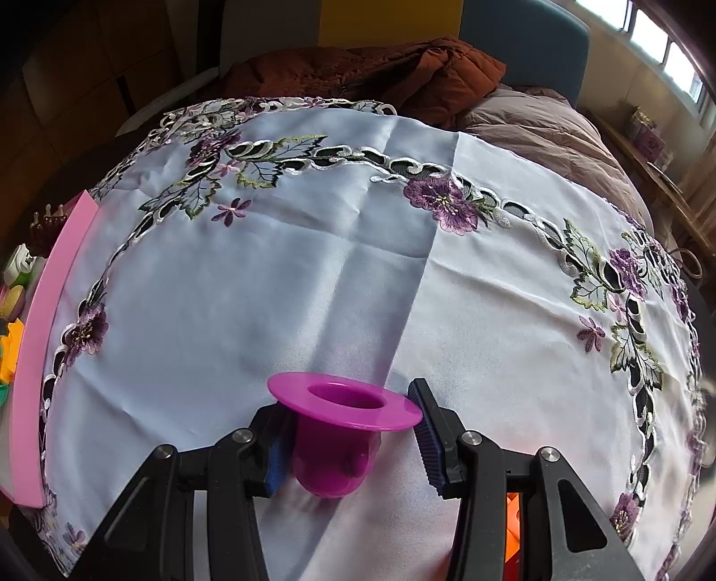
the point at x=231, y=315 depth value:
0.135 metres
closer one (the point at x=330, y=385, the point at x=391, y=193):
The point at x=330, y=385
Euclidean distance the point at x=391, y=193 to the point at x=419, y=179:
0.031 metres
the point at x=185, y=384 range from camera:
0.116 metres
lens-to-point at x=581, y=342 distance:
0.137 metres
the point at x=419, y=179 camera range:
0.190 metres
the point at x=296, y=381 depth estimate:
0.098 metres
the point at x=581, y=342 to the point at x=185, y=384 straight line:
0.237 metres
